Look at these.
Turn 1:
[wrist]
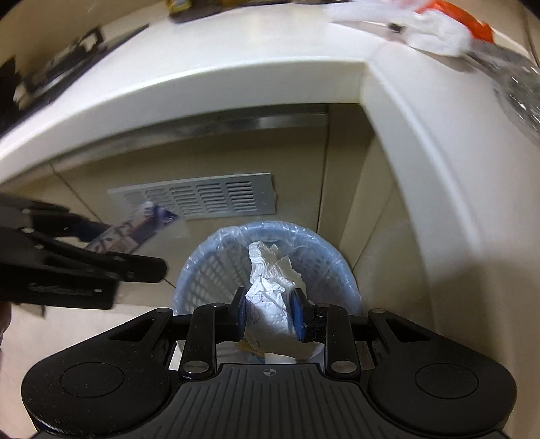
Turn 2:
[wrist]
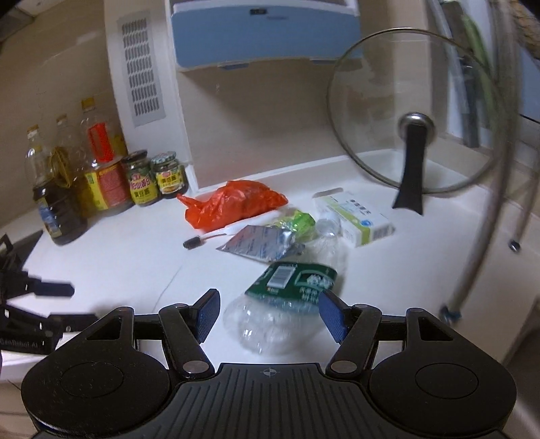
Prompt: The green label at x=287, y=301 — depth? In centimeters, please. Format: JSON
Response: {"result_cm": 24.4}

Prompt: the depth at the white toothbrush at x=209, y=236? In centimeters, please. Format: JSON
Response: {"result_cm": 39.9}

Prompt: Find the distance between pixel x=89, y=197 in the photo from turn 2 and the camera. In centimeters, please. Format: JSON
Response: {"result_cm": 51.7}

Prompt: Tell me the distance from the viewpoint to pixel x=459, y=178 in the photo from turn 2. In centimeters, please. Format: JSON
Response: {"result_cm": 38.2}

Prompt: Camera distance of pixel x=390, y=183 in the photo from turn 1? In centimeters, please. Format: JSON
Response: {"result_cm": 18.7}

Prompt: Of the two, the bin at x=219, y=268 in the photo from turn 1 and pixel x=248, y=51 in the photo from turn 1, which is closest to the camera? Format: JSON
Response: {"result": "pixel x=248, y=51 in the photo from turn 1"}

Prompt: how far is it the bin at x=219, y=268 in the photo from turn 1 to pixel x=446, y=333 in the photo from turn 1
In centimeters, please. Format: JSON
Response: {"result_cm": 32.6}

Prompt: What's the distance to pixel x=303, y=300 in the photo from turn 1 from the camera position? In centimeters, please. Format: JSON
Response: {"result_cm": 10.9}

